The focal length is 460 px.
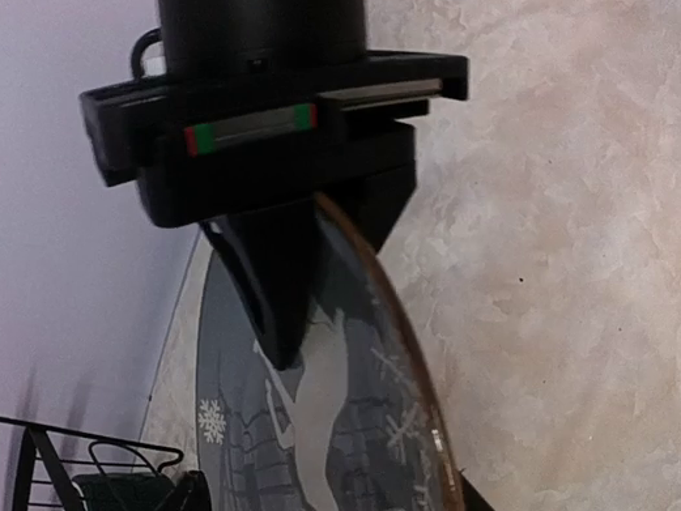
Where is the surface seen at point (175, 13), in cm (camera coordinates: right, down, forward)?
(-4.1, -6.1, 10.1)

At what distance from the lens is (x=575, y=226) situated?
237 mm

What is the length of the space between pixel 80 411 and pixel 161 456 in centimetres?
10.9

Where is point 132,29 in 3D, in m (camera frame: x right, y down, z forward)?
(-0.224, -0.249, 0.428)

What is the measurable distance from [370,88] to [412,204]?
0.217 meters

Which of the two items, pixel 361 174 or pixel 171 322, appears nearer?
pixel 361 174

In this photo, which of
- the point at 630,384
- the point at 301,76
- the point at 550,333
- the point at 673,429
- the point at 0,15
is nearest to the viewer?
the point at 301,76

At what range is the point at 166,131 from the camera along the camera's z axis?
85mm

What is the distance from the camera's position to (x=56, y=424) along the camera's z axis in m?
0.415

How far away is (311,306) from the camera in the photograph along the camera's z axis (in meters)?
0.131

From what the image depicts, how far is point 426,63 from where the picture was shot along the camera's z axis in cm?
11.3

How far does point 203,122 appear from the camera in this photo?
0.288 ft

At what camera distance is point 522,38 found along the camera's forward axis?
29.2cm

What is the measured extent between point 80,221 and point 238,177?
0.405 metres

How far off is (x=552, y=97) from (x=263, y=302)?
0.240m

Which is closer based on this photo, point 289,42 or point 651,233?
point 289,42

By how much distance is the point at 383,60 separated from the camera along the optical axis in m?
0.107

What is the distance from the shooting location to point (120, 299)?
1.519 feet

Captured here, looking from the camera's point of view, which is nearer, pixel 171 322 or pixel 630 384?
pixel 630 384

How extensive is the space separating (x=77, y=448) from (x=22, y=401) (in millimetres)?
89

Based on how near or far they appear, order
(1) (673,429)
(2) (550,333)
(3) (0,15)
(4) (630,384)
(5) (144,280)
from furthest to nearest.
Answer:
(5) (144,280)
(3) (0,15)
(2) (550,333)
(4) (630,384)
(1) (673,429)

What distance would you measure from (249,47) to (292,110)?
0.020 m

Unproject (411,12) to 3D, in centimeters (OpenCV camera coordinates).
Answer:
(6.6, -22.0, 37.7)
